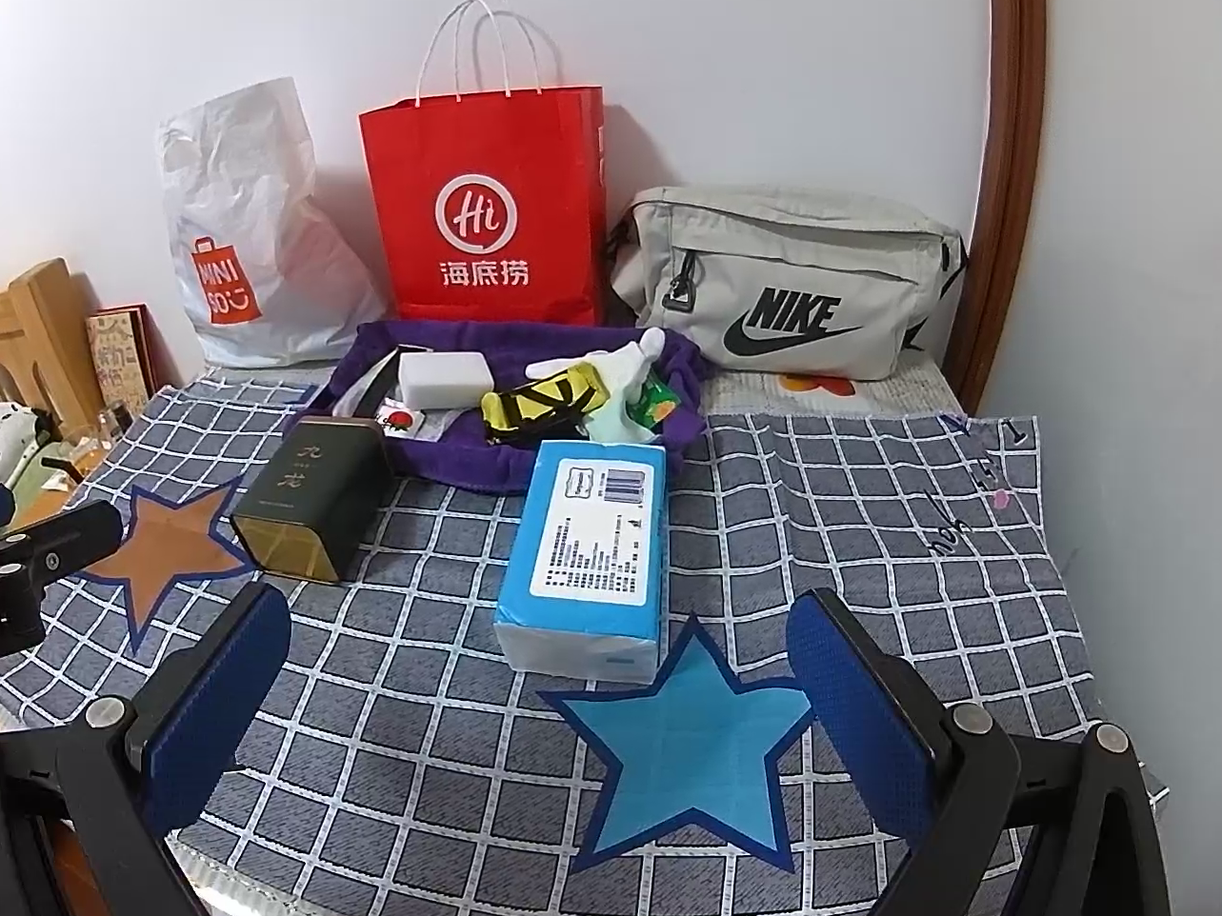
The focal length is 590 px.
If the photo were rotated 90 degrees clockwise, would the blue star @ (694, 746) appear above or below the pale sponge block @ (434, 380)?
below

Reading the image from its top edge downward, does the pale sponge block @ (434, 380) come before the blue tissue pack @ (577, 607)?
yes

